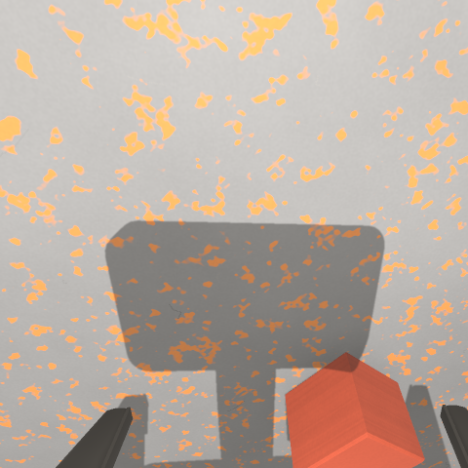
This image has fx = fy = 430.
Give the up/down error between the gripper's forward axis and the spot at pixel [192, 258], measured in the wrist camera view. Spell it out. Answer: up: four centimetres
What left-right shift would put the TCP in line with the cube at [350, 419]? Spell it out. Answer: right: two centimetres
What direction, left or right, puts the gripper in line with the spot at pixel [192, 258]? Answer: left
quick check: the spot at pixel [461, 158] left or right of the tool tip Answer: right
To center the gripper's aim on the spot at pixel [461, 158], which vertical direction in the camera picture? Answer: up
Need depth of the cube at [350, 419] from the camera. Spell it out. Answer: twelve centimetres
